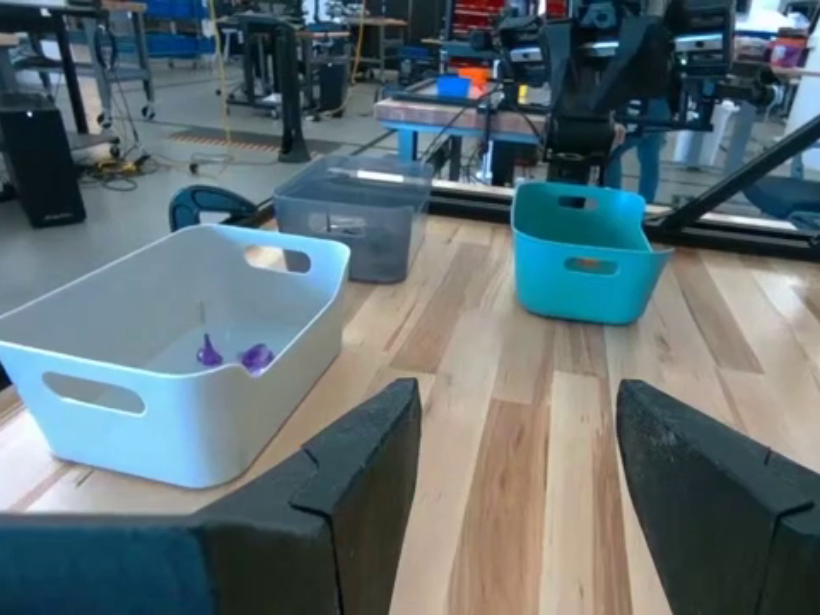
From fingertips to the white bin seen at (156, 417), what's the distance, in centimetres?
24.4 centimetres.

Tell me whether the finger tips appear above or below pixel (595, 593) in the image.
In the image, the finger tips are above pixel (595, 593).

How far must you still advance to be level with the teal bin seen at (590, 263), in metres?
The teal bin seen at (590, 263) is 0.380 metres ahead.

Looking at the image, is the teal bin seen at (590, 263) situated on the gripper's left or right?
The teal bin seen at (590, 263)? right.

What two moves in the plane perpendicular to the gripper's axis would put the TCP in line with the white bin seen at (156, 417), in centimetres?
To center the white bin seen at (156, 417) on the tool axis, the gripper moves 17.2 centimetres left and 9.1 centimetres down.

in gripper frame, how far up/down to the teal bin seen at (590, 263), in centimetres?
The up/down move of the end effector in its own frame that lines it up with the teal bin seen at (590, 263) is 7.2 centimetres down.

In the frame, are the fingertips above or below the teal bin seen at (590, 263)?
In the frame, the fingertips are below the teal bin seen at (590, 263).

